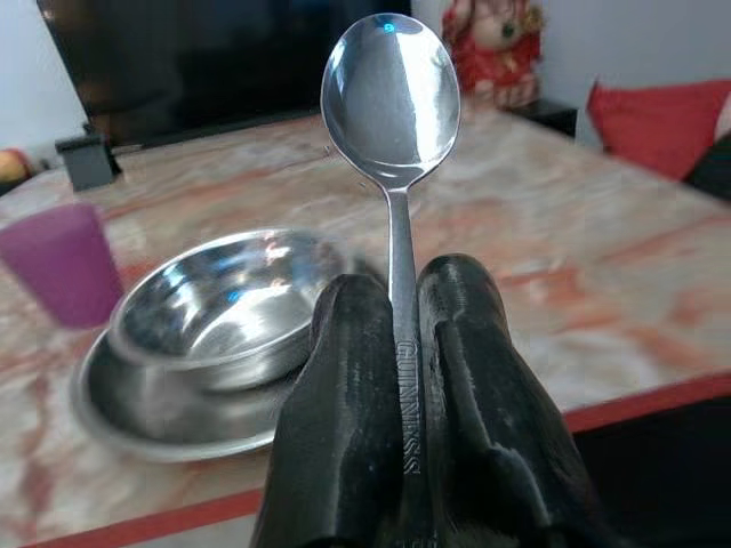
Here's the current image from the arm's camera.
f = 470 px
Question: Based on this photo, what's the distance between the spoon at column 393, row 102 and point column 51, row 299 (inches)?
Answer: 12.4 in or so.

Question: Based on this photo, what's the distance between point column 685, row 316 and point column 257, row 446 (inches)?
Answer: 9.8 in or so.

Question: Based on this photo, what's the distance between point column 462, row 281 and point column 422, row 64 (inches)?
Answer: 3.1 in or so.

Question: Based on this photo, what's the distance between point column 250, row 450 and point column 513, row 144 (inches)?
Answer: 20.5 in or so.

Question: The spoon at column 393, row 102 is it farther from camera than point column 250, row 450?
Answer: Nope.

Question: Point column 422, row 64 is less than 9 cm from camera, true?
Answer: Nope.

